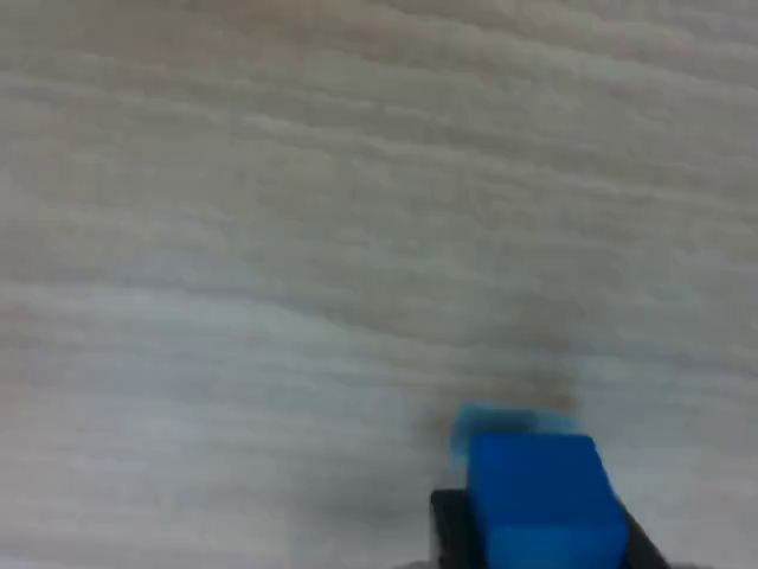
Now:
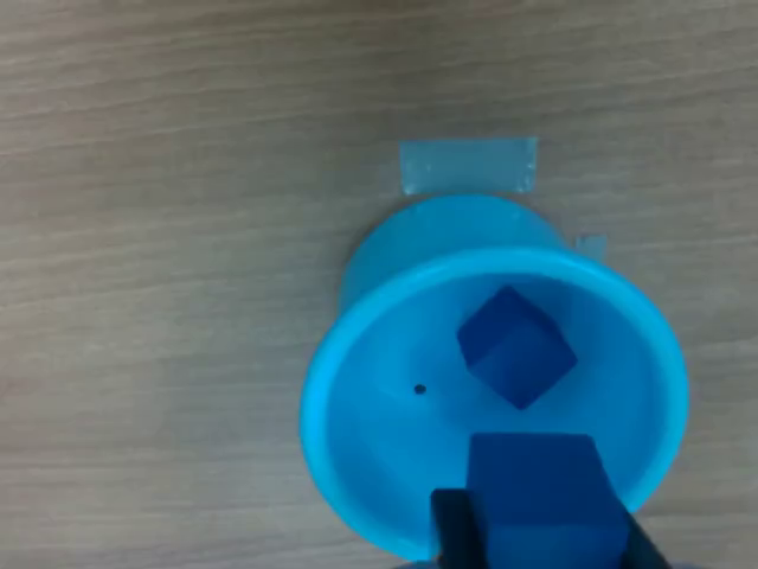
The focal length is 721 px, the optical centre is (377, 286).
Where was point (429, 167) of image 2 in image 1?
out of view
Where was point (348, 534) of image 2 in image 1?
out of view
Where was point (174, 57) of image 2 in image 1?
out of view
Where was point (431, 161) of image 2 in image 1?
out of view
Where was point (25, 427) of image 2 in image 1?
out of view
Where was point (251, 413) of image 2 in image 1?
out of view
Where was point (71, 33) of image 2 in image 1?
out of view
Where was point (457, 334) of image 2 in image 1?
out of view
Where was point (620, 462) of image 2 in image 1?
out of view
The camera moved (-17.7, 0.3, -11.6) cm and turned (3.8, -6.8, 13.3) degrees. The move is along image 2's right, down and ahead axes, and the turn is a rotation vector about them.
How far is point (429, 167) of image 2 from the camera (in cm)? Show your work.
In image 1: out of view, so can't triangulate
Estimated depth ≈ 23.5 cm
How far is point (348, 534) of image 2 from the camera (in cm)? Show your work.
In image 1: out of view, so can't triangulate
Estimated depth ≈ 29.9 cm
